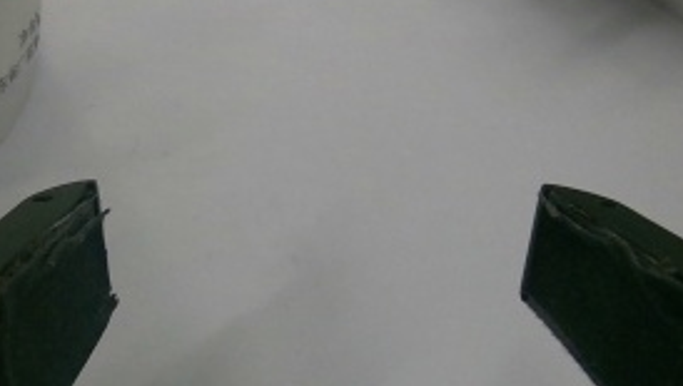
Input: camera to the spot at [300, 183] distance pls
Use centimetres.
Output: 18.7 cm.
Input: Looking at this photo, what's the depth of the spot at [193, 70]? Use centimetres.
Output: Somewhere near 20.8 cm.
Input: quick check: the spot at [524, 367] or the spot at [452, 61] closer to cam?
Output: The spot at [524, 367] is closer to the camera.
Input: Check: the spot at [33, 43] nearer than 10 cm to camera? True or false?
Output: false
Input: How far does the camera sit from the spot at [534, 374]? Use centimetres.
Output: 16.7 cm or so.
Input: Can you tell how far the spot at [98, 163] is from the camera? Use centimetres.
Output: About 16.6 cm.
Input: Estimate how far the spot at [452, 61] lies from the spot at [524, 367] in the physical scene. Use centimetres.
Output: I get 15.0 cm.
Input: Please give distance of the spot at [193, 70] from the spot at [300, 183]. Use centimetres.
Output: Close to 6.5 cm.
